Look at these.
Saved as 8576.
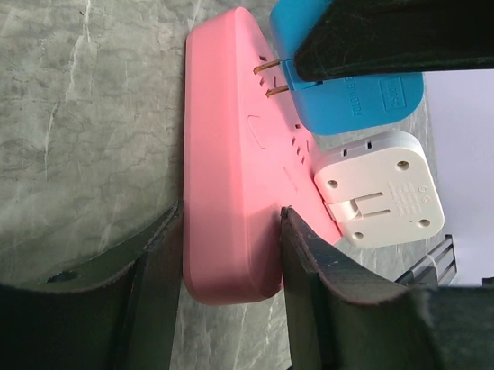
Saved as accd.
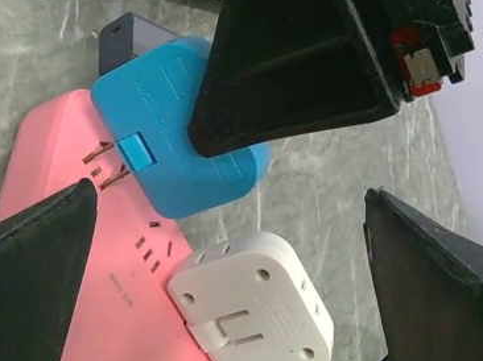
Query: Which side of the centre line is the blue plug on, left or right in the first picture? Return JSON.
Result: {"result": "right"}
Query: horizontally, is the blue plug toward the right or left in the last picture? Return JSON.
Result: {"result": "left"}
